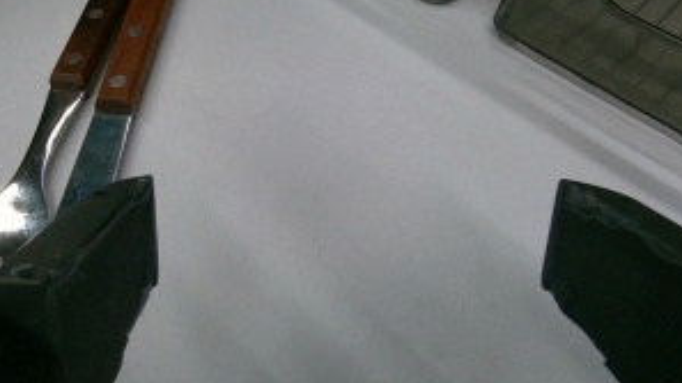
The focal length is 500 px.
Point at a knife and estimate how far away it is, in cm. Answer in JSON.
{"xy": [148, 14], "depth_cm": 19.4}
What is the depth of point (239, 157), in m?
0.166
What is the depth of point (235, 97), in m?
0.182
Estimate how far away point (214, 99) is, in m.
0.181
